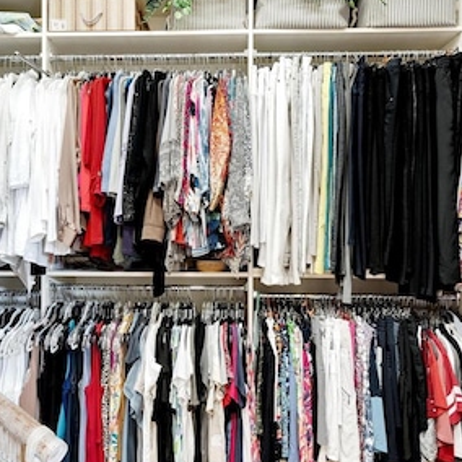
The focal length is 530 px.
Could you estimate how far the closet rod at pixel (x=371, y=298) is from the camera (m)? A rough figure will do. Number only. 2.0
Not the pixel distance, the real one: how far is the closet rod at pixel (x=371, y=298) from the metal hanging rod at pixel (x=363, y=54) (m)? A rough figure will do. Number only. 1.0
Report the longest visible dimension of the closet rod at pixel (x=371, y=298). Give it in m. A rough figure will do. Number only. 0.8
So how long's the metal hanging rod at pixel (x=363, y=54) (m)? A rough figure will do. Number only. 0.8
